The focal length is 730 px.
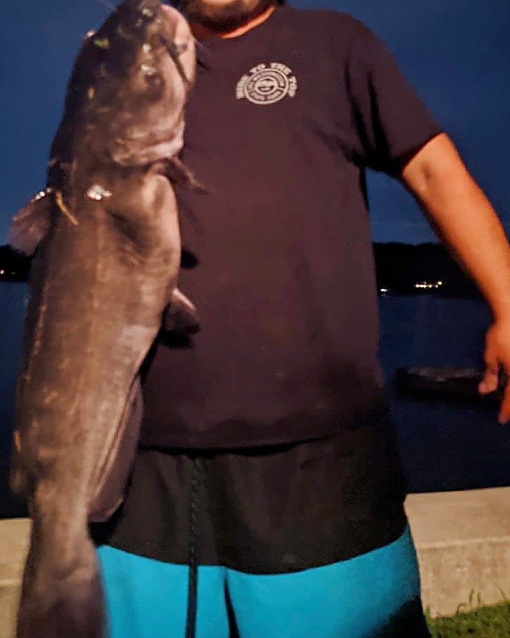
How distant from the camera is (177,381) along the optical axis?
211 cm

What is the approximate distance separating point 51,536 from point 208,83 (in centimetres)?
139

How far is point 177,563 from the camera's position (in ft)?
7.08

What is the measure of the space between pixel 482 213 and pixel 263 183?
0.63m

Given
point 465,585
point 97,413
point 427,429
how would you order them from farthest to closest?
point 427,429, point 465,585, point 97,413

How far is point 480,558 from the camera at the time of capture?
12.8 feet

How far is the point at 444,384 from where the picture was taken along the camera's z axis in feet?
110

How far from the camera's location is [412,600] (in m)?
2.22

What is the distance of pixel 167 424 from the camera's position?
2.12 meters

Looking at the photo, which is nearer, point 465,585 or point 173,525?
point 173,525

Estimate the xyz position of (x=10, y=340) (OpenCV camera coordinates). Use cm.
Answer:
(-1867, 162, 5485)

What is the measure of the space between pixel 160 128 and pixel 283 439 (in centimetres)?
95

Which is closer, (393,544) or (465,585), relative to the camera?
(393,544)

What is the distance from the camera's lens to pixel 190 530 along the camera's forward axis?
2.16 m

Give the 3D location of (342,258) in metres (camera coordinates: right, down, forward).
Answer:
(0.25, -0.18, 2.12)

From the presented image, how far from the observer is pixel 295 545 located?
82.4 inches

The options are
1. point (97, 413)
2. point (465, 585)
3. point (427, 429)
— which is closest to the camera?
point (97, 413)

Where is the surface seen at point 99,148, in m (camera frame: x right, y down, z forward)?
(-0.46, -0.50, 2.10)

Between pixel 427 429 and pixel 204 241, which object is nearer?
pixel 204 241

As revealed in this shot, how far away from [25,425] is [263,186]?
96 cm

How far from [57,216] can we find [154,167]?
1.06ft

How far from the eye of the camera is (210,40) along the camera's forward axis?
7.29 ft

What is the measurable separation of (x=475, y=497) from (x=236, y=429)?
2.88m
